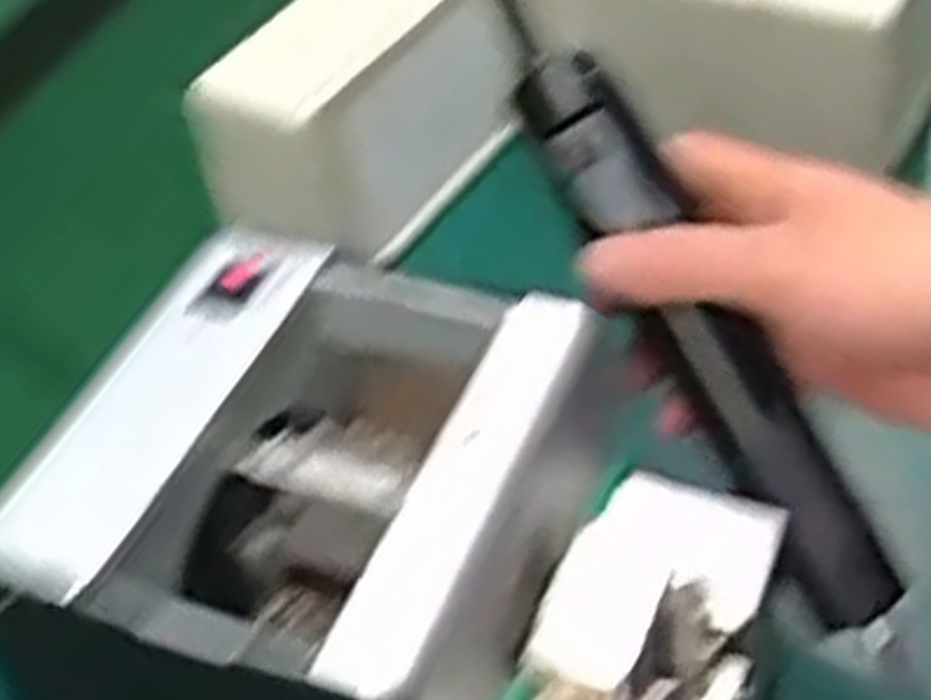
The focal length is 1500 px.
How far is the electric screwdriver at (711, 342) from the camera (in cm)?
46.4
